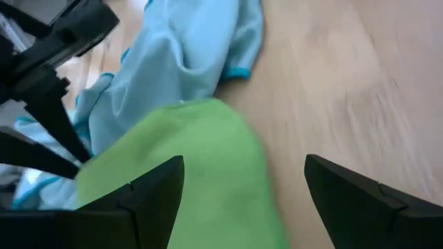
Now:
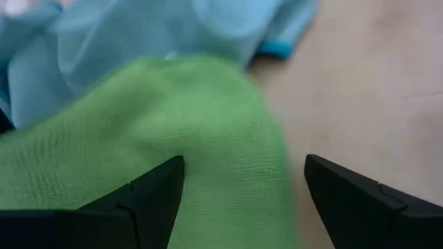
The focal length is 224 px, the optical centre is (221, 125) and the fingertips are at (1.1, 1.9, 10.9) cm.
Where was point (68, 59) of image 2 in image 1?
[118, 108]
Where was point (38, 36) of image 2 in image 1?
[101, 97]
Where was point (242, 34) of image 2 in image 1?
[204, 70]
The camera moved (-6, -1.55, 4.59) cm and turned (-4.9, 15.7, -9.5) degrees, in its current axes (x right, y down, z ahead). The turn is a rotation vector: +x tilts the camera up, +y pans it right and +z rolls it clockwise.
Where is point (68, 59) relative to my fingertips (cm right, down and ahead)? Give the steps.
In image 1: (118, 108)
Lens distortion: small
Corrected for the turn = (118, 108) rotated by (4.9, -15.7, 9.5) degrees = (36, 57)
Disparity in x = 36 − 68 = -32 px
Pixels from centre = 36 − 221 = -185 px
Depth = (focal length × move right − pixels from centre × move ahead) ÷ disparity = (224 × (-6) − (-185) × 4.59) ÷ (-32) = (-1344 − (-849.15)) ÷ (-32) = -494.85 ÷ (-32) = 15.5 cm
Right of the camera ≈ -10.7 cm
Down from the camera ≈ -4.7 cm
From the fingertips = (right, down, depth) − fingertips = (-10.7, -4.7, 15.5) − (1.1, 1.9, 10.9) = (-11.8, -6.6, 4.6) cm
If I closed now, would that point be between the fingertips? no
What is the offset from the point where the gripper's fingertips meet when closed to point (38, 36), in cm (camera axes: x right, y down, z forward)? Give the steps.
In image 1: (101, 97)
Lens distortion: small
Corrected for the turn = (101, 97) rotated by (4.9, -15.7, 9.5) degrees = (12, 39)
Disparity in x = 12 − 38 = -26 px
Pixels from centre = 12 − 221 = -209 px
Depth = (focal length × move right − pixels from centre × move ahead) ÷ disparity = (224 × (-6) − (-209) × 4.59) ÷ (-26) = (-1344 − (-959.31)) ÷ (-26) = -384.69 ÷ (-26) = 14.8 cm
Right of the camera ≈ -12.3 cm
Down from the camera ≈ -6.0 cm
From the fingertips = (right, down, depth) − fingertips = (-12.3, -6.0, 14.8) − (1.1, 1.9, 10.9) = (-13.4, -7.9, 3.9) cm
If I closed now, would that point be between the fingertips? no
